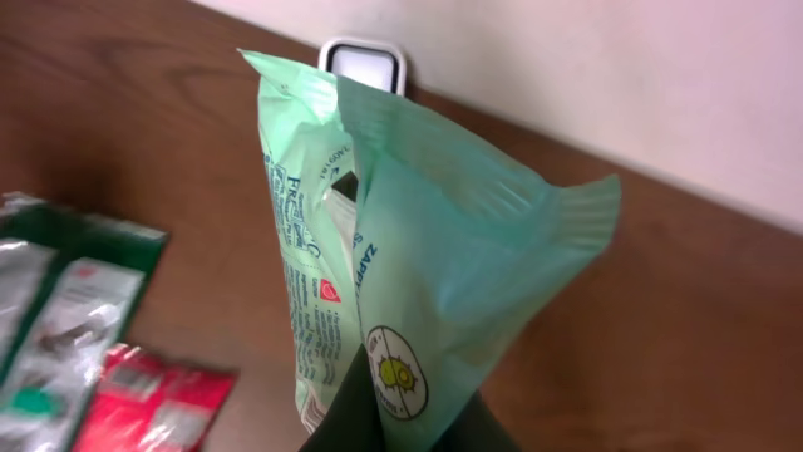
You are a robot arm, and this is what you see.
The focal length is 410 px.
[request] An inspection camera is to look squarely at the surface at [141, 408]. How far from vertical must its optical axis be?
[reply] 7°
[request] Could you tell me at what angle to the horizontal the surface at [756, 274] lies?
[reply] 0°
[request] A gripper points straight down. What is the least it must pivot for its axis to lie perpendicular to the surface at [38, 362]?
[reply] 3°
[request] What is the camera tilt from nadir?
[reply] 19°
